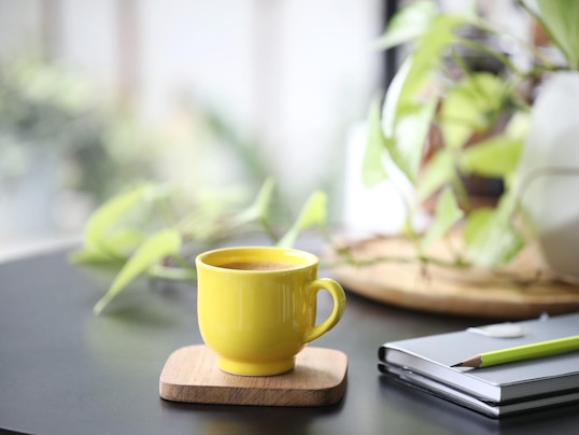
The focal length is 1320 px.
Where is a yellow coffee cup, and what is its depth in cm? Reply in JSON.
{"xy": [262, 306], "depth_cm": 74.4}
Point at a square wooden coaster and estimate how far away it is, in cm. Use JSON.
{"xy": [254, 390], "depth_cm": 73.8}
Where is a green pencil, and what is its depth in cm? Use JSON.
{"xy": [558, 345], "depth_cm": 77.6}
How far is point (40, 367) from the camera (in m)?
0.795
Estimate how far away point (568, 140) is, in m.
0.968
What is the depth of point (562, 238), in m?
0.974
